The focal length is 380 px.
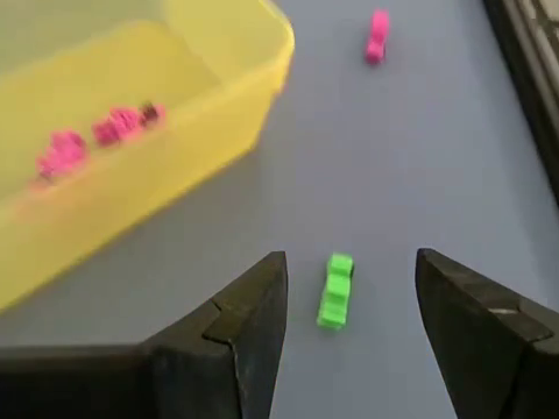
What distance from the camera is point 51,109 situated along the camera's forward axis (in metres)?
0.200

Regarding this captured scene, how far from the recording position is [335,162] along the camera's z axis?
0.211 m

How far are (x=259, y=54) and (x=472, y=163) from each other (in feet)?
0.467

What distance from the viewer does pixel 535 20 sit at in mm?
264

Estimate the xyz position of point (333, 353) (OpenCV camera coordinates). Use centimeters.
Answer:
(2.5, 6.5, 16.9)

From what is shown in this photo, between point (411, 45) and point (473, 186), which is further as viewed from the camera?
point (411, 45)

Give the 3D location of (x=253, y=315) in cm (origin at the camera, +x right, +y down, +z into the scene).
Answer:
(-0.5, 1.9, 6.8)

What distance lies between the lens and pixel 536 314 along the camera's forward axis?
6.3cm

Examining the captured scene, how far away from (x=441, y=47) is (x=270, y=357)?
262 millimetres

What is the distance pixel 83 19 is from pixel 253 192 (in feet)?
0.437

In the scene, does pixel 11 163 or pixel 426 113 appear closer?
pixel 11 163

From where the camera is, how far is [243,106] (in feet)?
0.509

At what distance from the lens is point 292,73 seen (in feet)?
0.766

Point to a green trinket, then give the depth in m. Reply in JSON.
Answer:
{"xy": [335, 291], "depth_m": 0.164}

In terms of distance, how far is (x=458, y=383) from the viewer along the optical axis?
77 mm

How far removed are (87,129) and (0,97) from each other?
45 millimetres

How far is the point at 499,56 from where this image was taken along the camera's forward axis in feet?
0.874
